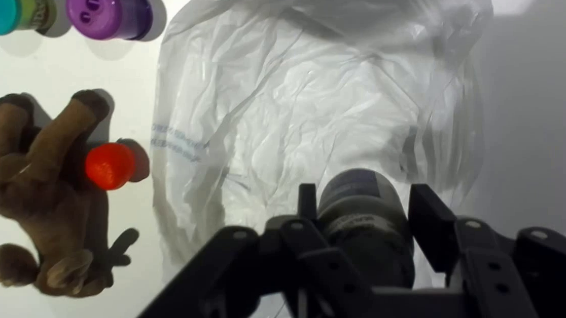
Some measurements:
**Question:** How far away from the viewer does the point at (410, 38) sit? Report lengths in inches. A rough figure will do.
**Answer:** about 12 inches

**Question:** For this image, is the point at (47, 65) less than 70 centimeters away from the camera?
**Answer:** yes

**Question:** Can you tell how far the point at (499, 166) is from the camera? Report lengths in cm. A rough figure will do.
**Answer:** about 34 centimeters

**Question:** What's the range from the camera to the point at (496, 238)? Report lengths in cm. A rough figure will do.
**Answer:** about 12 centimeters

